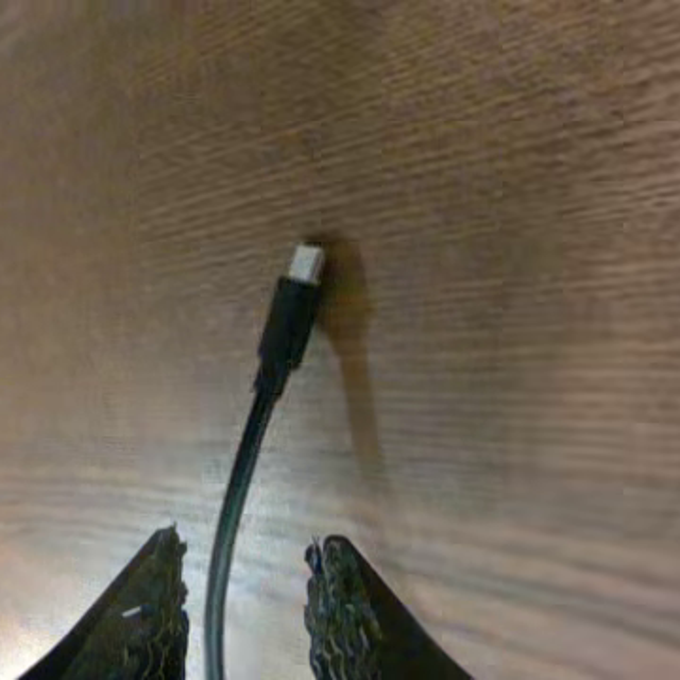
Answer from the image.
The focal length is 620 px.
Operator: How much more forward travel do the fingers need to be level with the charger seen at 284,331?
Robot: 44 millimetres
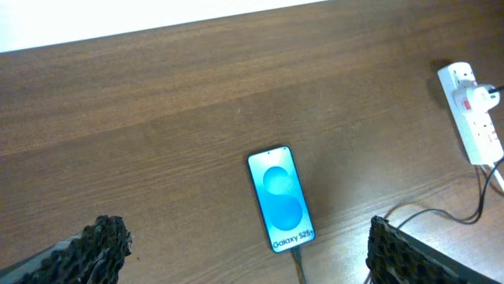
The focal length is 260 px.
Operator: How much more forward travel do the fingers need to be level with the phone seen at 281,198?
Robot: 259 millimetres
